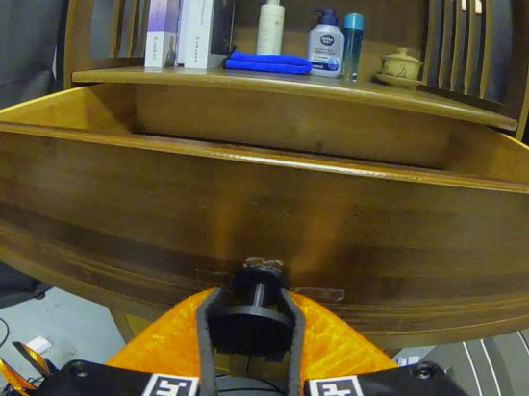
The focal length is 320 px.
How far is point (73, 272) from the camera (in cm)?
15.7
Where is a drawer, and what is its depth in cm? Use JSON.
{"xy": [271, 215], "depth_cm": 12.5}
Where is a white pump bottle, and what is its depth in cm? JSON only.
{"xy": [270, 18], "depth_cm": 49.9}
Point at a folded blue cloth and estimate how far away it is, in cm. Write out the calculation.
Pixel: (268, 63)
Opposite edges: (225, 60), (312, 66)
Apparent span = sqrt((312 - 225)^2 + (66 - 60)^2) = 87 px
Physical span ≈ 13.5 cm
Distance = focal length * physical span / apparent span = 320 * 13.5 / 87 = 49.7 cm
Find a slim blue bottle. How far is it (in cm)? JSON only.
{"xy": [353, 42], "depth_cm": 49.7}
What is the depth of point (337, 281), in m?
0.14
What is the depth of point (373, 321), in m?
0.14
